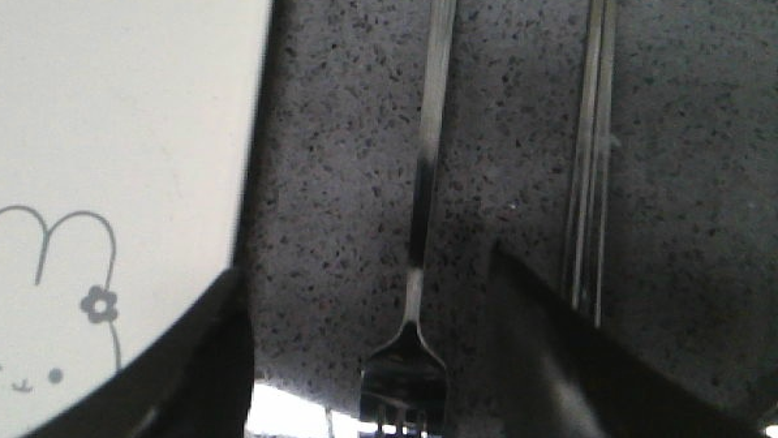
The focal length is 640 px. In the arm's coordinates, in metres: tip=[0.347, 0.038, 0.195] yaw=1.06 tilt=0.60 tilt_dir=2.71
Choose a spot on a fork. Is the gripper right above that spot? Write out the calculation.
Fork: pixel (403, 376)
Spot straight below the gripper: (387, 300)
Offset right in the picture ~ 0.005 m
Offset up in the picture ~ -0.020 m
Picture right, in the arm's axes = (cos(yaw), sin(yaw)) = (cos(1.06), sin(1.06)) = (0.489, 0.872)
Picture up, in the arm's axes = (-sin(yaw), cos(yaw)) = (-0.872, 0.489)
Move = offset right * picture right + offset up * picture up = 0.005 * (0.489, 0.872) + (-0.020) * (-0.872, 0.489) = (0.020, -0.005) m
Target = tip + move = (0.347, 0.038) + (0.020, -0.005) = (0.367, 0.033) m
Length of the move = sqrt(0.020**2 + (-0.005)**2) = 0.021 m
Lined up (within 0.02 m)? 0.021 >= 0.02, so no
